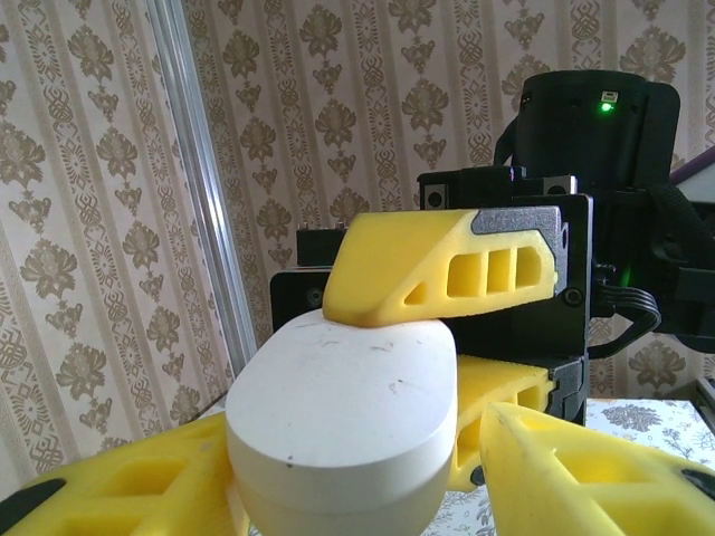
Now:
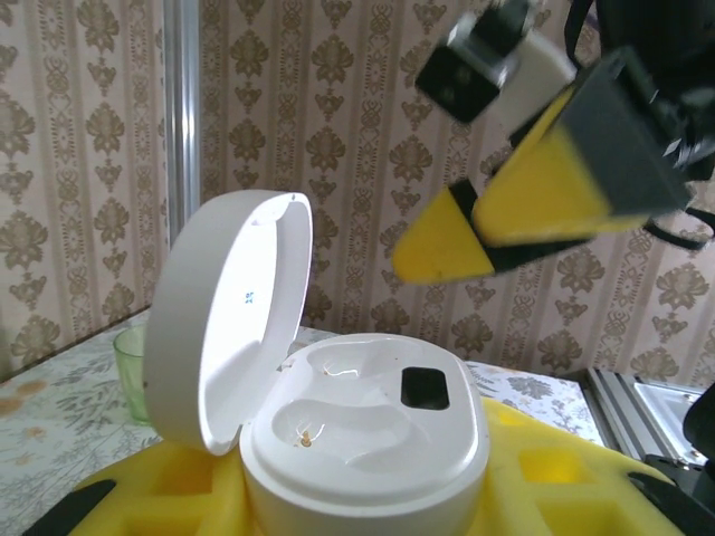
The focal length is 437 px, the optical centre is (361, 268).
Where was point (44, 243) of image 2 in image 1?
[104, 367]
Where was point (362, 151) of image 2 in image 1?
[386, 202]
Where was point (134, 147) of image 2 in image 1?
[172, 254]
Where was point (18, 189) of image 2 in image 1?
[71, 323]
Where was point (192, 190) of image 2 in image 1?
[234, 279]
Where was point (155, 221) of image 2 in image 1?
[206, 317]
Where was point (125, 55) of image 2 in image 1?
[147, 173]
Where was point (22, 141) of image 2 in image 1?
[68, 278]
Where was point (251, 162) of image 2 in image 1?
[283, 239]
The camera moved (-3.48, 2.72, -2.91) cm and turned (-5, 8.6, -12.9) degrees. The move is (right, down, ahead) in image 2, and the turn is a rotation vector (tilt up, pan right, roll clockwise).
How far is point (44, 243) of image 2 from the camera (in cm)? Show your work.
In image 1: (104, 367)
Lens distortion: small
Without the rotation = (104, 367) rotated by (5, -8.6, 12.9) degrees = (-3, 263)
Disparity in x = -3 - 44 = -47 px
Pixels from centre = -3 - 361 = -364 px
Depth = (focal length × move right - pixels from centre × move ahead) / disparity = (437 × (-3.48) - (-364) × (-2.91)) / (-47) = (-1520.76 - 1059.24) / (-47) = -2580 / (-47) = 54.9 cm
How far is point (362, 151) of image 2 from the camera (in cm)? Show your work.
In image 1: (386, 202)
Lens distortion: small
Without the rotation = (386, 202) rotated by (5, -8.6, 12.9) degrees = (339, 163)
Disparity in x = 339 - 362 = -23 px
Pixels from centre = 339 - 361 = -22 px
Depth = (focal length × move right - pixels from centre × move ahead) / disparity = (437 × (-3.48) - (-22) × (-2.91)) / (-23) = (-1520.76 - 64.02) / (-23) = -1584.78 / (-23) = 68.9 cm
